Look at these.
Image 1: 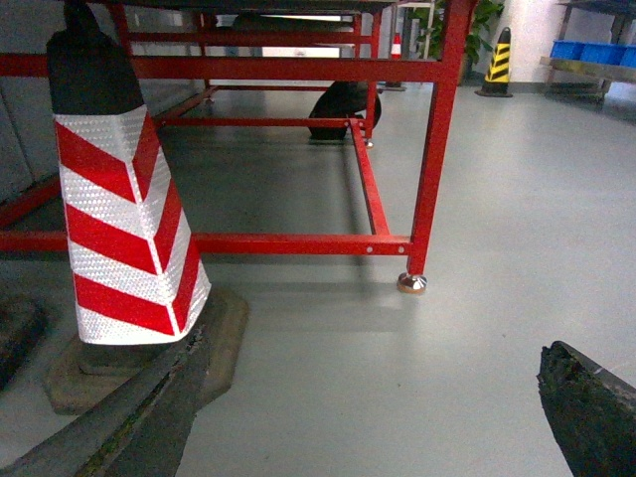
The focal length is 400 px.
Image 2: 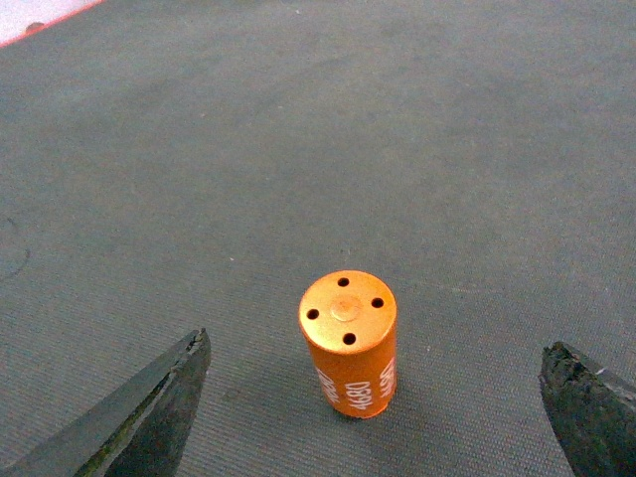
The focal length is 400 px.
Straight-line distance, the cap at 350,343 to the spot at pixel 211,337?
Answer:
roughly 13.3 centimetres
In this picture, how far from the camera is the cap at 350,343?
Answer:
I'd say 17.7 centimetres.
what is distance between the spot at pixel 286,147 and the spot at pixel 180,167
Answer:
I get 11.7 centimetres.
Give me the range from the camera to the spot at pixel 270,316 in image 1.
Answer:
It's 98.3 centimetres away.
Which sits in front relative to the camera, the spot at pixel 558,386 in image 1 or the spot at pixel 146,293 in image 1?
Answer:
Pretty sure it's the spot at pixel 558,386 in image 1.
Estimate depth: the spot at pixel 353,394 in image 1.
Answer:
Close to 78.4 centimetres.
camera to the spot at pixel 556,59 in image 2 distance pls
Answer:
Around 51.6 centimetres.
